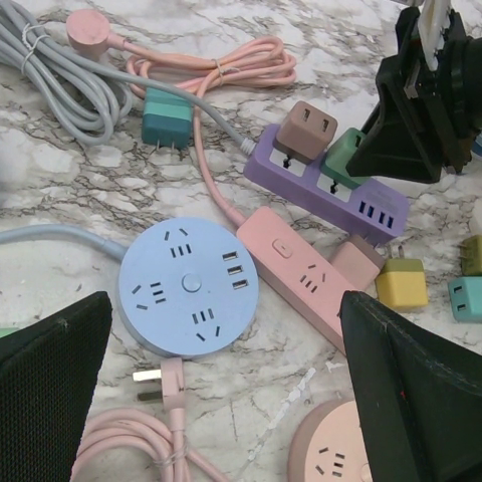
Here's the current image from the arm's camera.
Find the left/right offset of the purple power strip at (366, 210) relative to the tips of the gripper.
right: 12.0 cm
How far forward until the jaws are level with the purple power strip at (366, 210)?
20.3 cm
How close are the fingertips to the blue round socket hub at (188, 275), distance-wise?
18.6 cm
